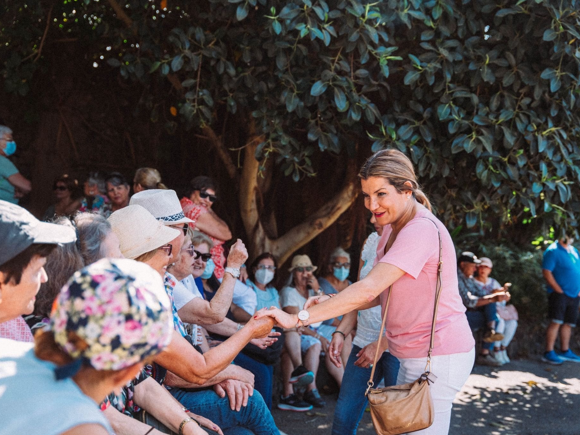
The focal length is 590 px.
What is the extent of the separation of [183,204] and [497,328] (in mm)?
4551

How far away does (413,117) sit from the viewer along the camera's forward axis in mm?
4737

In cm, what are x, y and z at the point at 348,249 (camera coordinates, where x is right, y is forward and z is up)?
(76, 766, -42)

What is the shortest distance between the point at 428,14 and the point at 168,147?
4010mm

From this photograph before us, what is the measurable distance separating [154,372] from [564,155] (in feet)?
11.7

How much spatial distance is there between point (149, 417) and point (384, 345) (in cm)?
131

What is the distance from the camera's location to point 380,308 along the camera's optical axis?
3719mm

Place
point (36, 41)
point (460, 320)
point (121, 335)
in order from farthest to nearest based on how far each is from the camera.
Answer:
point (36, 41) > point (460, 320) > point (121, 335)

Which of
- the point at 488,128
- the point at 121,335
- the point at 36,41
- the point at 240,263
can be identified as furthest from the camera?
the point at 36,41

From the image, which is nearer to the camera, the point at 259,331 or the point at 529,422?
the point at 259,331

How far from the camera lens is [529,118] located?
4623 mm

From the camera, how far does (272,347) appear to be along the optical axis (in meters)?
3.92

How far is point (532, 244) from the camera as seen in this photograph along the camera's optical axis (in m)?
9.70

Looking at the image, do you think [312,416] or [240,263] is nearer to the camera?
[240,263]

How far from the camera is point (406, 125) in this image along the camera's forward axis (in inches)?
182

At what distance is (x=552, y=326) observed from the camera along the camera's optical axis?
7924mm

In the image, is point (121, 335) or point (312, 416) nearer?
point (121, 335)

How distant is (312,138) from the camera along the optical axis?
4712 mm

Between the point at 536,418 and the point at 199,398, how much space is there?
3935mm

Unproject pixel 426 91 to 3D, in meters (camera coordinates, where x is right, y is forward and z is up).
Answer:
(1.09, 4.70, 1.01)

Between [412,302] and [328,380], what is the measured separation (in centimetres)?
356

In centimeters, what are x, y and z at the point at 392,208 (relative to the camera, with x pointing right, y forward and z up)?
(49, 282, 4)

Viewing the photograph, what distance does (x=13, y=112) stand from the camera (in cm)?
727
